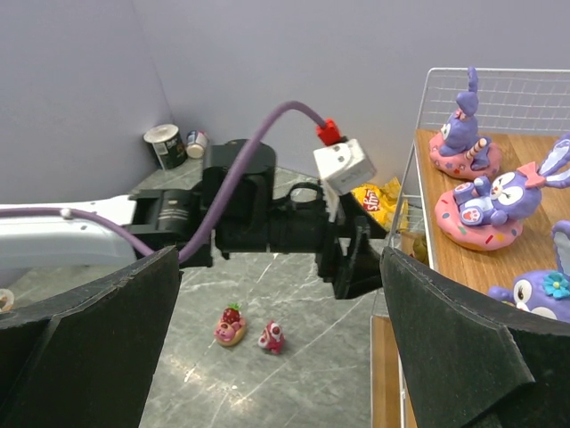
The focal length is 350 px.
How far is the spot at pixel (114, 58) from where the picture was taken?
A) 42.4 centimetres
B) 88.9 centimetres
B
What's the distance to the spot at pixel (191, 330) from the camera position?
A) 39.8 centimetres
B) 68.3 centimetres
B
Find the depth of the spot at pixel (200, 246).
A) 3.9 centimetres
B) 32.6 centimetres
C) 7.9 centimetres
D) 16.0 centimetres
B
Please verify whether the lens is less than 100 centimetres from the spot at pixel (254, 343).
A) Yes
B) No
A
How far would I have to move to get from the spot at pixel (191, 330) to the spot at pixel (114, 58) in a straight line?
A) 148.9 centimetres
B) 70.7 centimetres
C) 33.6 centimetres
B
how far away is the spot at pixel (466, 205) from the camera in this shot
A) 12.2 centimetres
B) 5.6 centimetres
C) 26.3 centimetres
C
